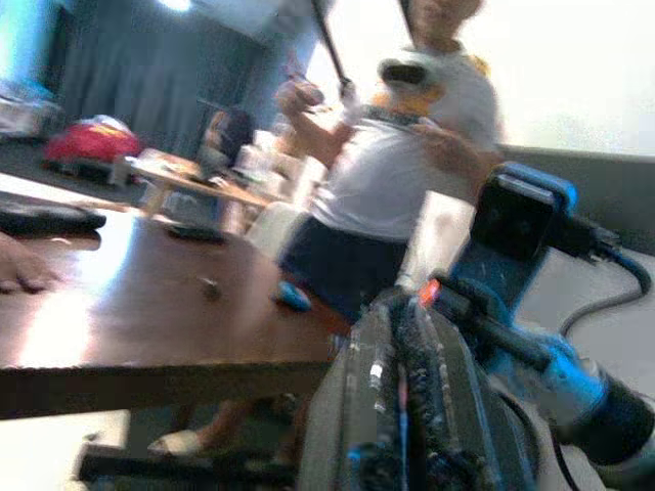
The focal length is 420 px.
Tell me: pixel (450, 70) or pixel (424, 346), which is nearer the camera?
(A) pixel (424, 346) (B) pixel (450, 70)
Answer: (A)
I'm wondering how far pixel (374, 128) is from pixel (450, 70).
(A) 37.2 cm (B) 14.2 cm (C) 60.3 cm (D) 23.0 cm
Answer: (D)
Say how far pixel (291, 289) is from pixel (386, 185).
(A) 54.7 cm (B) 23.2 cm (C) 35.6 cm (D) 84.0 cm
Answer: (C)
How distant is pixel (424, 346) from pixel (399, 192)?
(A) 166.4 cm (B) 96.1 cm
Answer: (B)
